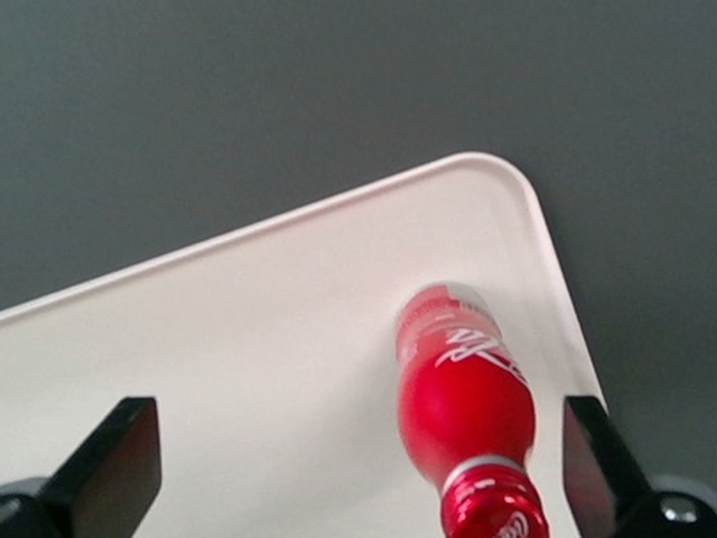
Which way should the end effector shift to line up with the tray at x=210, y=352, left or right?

Left.

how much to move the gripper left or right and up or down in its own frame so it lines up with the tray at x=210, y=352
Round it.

9 cm to the left, 7 cm down.

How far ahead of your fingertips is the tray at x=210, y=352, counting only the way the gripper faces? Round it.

About 20 cm.

